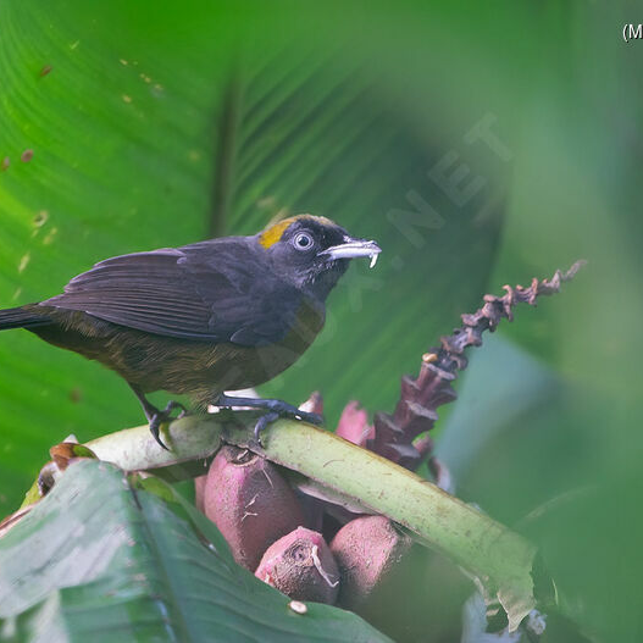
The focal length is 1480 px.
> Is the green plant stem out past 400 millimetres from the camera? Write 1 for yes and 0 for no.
1
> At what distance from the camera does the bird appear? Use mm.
561 millimetres
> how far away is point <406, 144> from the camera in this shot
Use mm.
558 millimetres
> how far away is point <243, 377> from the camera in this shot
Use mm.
556 millimetres
